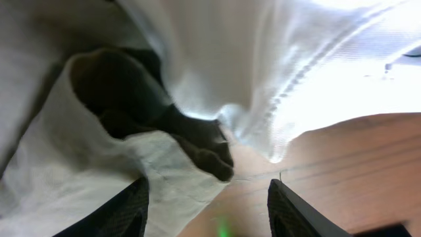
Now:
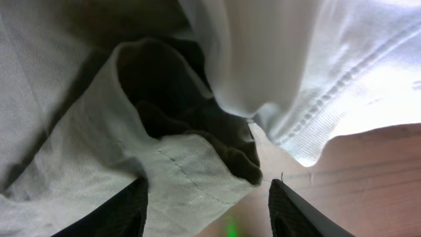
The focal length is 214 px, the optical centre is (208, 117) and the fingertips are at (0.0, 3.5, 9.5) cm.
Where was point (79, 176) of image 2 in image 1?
[49, 188]
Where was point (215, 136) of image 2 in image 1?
[186, 139]
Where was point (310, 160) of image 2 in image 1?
[276, 157]
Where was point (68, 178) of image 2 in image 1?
[38, 191]
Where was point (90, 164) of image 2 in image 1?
[59, 175]
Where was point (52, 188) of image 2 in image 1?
[23, 204]
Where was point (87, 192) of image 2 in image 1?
[60, 204]
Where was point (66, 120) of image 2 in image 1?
[28, 135]
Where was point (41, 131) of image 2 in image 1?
[9, 146]
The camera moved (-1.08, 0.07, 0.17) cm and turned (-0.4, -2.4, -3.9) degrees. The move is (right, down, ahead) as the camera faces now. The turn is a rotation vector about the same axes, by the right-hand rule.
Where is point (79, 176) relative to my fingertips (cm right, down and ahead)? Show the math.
In image 1: (49, 188)
Lens distortion: small
Corrected for the turn = (49, 188) rotated by (0.4, 2.4, 3.9) degrees = (59, 174)
Parallax in x = 59 - 79 = -20 px
Pixels from centre = 59 - 208 = -149 px
Depth = (focal length · move right - pixels from centre · move ahead) / parallax = (214 · (-1.08) - (-149) · 0.17) / (-20) = (-231.12 - (-25.33)) / (-20) = -205.79 / (-20) = 10.3 cm
Right of the camera = (x - centre x) · depth / focal length = (79 - 208) · 10.3 / 214 = -6.2 cm
Down from the camera = (y - centre y) · depth / focal length = (176 - 117) · 10.3 / 214 = 2.8 cm
From the fingertips = (right, down, depth) - fingertips = (-6.2, 2.8, 10.3) - (0.0, 3.5, 9.5) = (-6.2, -0.7, 0.8) cm
Between the fingers? no
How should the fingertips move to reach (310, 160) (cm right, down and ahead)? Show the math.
In image 1: (276, 157)
Lens distortion: small
Corrected for the turn = (276, 157) rotated by (0.4, 2.4, 3.9) degrees = (283, 161)
Parallax in x = 283 - 310 = -27 px
Pixels from centre = 283 - 208 = 75 px
Depth = (focal length · move right - pixels from centre · move ahead) / parallax = (214 · (-1.08) - 75 · 0.17) / (-27) = (-231.12 - 12.75) / (-27) = -243.87 / (-27) = 9.0 cm
Right of the camera = (x - centre x) · depth / focal length = (310 - 208) · 9.0 / 214 = 4.3 cm
Down from the camera = (y - centre y) · depth / focal length = (160 - 117) · 9.0 / 214 = 1.8 cm
From the fingertips = (right, down, depth) - fingertips = (4.3, 1.8, 9.0) - (0.0, 3.5, 9.5) = (4.3, -1.7, -0.5) cm
Between the fingers? maybe
